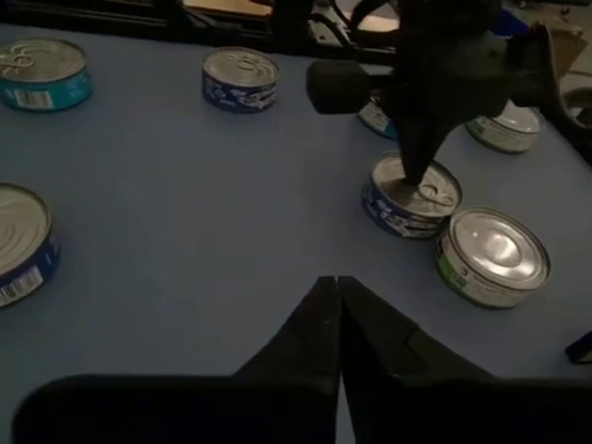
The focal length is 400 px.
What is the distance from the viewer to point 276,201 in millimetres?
356

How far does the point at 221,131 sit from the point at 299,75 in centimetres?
17.0

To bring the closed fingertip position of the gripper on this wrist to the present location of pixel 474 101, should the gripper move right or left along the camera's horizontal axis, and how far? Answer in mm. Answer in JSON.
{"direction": "right", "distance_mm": 103}

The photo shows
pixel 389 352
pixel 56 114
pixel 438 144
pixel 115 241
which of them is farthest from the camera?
pixel 56 114

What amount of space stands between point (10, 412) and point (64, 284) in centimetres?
8.2

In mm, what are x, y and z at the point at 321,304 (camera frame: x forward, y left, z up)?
(84, -5, -17)

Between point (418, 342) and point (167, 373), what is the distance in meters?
0.208

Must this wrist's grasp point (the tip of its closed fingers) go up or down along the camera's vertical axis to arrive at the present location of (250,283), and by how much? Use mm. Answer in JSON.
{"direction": "down", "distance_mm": 24}

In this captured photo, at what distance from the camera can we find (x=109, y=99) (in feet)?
1.352

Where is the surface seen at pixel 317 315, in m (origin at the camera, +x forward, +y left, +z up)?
(0.079, -0.004, -0.018)

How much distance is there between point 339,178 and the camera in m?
0.394

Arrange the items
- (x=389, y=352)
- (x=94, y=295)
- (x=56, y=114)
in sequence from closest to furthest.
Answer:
(x=389, y=352)
(x=94, y=295)
(x=56, y=114)

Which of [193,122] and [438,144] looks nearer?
[438,144]

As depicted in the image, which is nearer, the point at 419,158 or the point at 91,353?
the point at 91,353

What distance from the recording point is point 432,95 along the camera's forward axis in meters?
0.269

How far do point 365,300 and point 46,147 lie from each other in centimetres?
36.1

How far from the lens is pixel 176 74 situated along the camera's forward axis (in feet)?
1.541

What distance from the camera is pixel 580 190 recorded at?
18.08 inches

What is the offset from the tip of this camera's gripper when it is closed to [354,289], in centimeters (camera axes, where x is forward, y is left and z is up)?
(-1.4, -0.3, 0.4)

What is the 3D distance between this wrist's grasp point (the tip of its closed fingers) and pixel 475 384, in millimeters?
71

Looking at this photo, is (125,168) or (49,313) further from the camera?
(125,168)

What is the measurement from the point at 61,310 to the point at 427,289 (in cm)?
26.3

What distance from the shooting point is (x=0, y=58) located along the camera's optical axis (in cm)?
37.5

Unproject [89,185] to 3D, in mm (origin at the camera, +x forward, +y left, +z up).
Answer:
(328, 169, 30)

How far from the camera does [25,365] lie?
22.5 cm

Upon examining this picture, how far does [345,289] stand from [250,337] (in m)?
0.183

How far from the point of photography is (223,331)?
0.859ft
